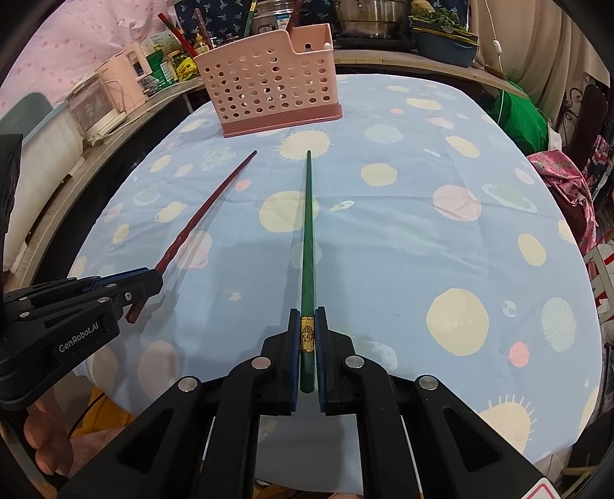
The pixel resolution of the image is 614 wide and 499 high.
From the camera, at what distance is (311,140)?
0.872 feet

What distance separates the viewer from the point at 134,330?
6.43 inches

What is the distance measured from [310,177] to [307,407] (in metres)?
0.188

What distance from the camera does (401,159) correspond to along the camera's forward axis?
0.220m

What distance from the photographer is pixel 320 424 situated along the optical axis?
11.2 cm

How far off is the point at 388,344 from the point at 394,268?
0.054 metres

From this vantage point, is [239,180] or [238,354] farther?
[239,180]

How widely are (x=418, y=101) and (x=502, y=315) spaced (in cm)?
37.0

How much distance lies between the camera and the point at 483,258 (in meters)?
0.147

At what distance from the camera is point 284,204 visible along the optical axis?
21.1 centimetres

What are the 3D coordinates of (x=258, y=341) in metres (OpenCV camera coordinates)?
(-0.033, 0.054, 0.146)

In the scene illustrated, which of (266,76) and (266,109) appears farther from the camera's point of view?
(266,109)

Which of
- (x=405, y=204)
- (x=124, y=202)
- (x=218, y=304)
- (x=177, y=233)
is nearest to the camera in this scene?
(x=218, y=304)

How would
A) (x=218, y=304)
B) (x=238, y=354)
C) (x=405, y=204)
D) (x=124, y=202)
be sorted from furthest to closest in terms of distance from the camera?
(x=124, y=202)
(x=405, y=204)
(x=218, y=304)
(x=238, y=354)

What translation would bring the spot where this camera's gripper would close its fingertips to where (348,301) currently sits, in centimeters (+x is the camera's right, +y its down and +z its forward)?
(2.4, -0.8, 2.2)

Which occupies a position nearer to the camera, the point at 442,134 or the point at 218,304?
the point at 218,304

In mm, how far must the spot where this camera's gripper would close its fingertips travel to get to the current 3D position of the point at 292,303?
32

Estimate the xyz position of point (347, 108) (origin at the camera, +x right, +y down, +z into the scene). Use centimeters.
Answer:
(6.0, -23.0, 31.0)

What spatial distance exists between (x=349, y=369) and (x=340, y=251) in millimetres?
112

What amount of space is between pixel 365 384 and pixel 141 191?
386mm

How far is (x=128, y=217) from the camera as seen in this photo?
259 millimetres

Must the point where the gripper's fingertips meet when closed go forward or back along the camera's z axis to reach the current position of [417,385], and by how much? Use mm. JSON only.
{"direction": "back", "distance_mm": 68}

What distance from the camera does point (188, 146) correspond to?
33.8cm

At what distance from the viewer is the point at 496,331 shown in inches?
4.64

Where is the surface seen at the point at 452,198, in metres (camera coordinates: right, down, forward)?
(0.130, -0.054, 0.182)

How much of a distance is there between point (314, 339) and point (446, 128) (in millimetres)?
321

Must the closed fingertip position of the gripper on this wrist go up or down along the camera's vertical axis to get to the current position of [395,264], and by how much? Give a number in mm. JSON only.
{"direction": "up", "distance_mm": 32}
